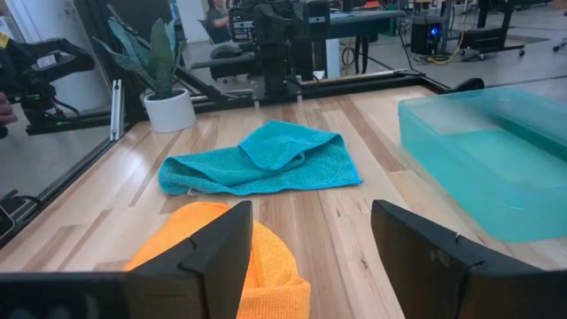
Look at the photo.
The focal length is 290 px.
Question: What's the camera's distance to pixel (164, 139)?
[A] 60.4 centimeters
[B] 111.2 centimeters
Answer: A

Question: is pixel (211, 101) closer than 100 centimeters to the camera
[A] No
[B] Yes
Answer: B

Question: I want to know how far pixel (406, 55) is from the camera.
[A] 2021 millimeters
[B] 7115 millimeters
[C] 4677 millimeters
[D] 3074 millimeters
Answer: C

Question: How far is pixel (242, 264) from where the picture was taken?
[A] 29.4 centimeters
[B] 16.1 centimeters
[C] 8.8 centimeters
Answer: C

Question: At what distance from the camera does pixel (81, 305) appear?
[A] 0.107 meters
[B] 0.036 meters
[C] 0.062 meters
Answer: B

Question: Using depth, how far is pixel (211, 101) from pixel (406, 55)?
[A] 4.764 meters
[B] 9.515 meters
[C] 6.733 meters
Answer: A

